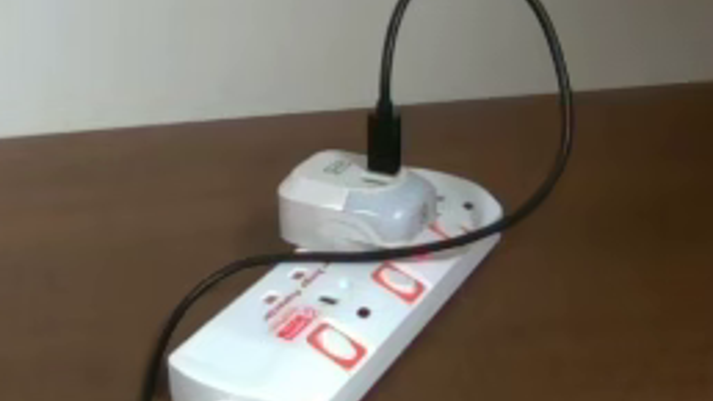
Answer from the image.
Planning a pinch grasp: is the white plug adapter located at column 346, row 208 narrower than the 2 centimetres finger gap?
no
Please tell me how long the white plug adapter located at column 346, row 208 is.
6.9 centimetres
